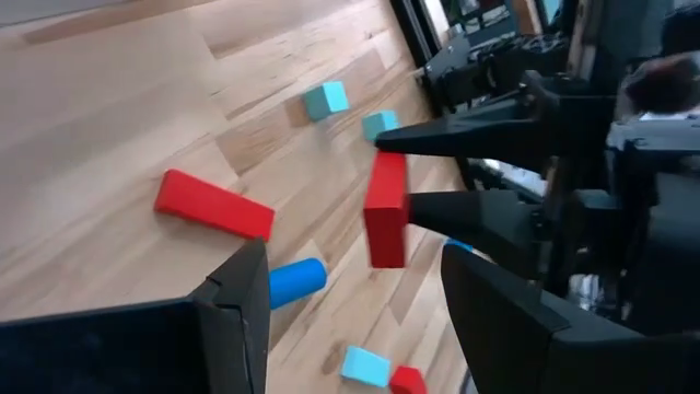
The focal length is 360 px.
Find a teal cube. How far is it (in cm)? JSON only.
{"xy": [380, 122], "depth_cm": 41.6}
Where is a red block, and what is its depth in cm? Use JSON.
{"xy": [190, 198], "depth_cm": 24.9}
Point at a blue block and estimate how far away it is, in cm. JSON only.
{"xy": [365, 368], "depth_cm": 36.1}
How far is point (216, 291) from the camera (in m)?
0.071
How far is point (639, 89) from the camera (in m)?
0.148
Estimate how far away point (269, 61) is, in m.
0.334
